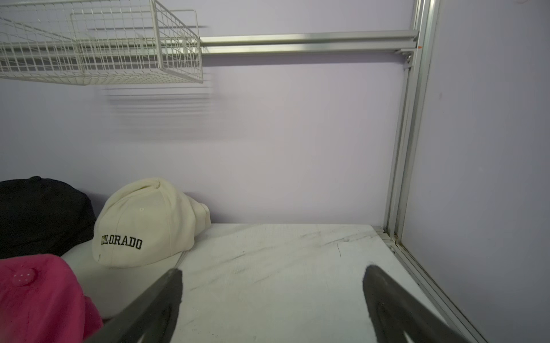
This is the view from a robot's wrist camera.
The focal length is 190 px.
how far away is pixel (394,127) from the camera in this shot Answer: ~17.6 in.
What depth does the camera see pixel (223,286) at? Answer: ~12.7 in.
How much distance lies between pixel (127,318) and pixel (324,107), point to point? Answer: ~17.6 in.
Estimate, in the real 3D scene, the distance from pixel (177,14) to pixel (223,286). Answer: ~19.6 in.
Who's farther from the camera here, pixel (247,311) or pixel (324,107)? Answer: Pixel (324,107).
